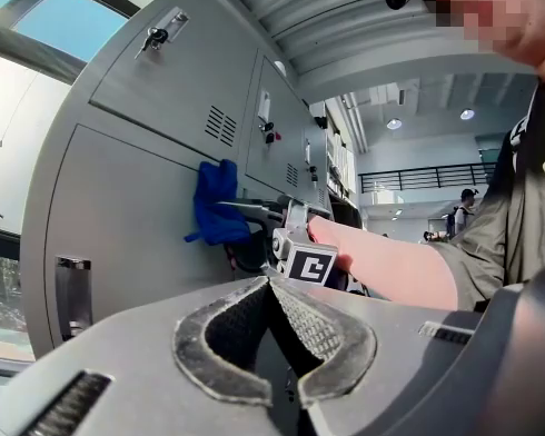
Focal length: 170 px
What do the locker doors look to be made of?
Gray painted metal, by the look of it
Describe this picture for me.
A wrist or hand-held gripper camera looks up at a bank of gray lockers, with someone's arm holding a second gripper next to a blue fabric item in a bright, high-ceilinged room.
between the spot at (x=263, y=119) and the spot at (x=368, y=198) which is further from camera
The spot at (x=368, y=198) is further away.
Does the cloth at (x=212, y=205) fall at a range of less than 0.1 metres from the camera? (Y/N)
N
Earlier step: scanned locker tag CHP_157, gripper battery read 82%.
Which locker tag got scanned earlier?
The scanned locker tag was CHP_157.
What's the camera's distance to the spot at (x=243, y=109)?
Approximately 0.33 metres.
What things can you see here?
Gray lockers with keys, a blue fabric item, gripper jaws, a black-and-white marker, a person's arm, a railing, ceiling lights and a person in the background.
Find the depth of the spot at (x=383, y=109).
3.85 metres, roughly.
